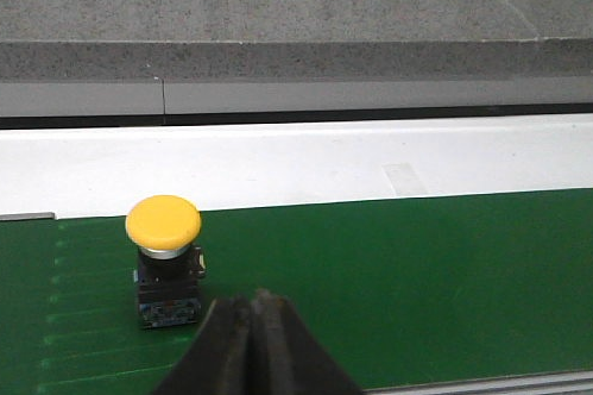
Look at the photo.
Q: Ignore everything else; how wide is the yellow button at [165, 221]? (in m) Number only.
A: 0.037
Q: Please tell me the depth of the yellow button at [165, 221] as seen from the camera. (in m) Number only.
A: 0.296
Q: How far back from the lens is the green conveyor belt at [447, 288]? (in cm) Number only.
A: 37.0
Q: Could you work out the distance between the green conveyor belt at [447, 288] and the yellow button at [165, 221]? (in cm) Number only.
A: 18.8
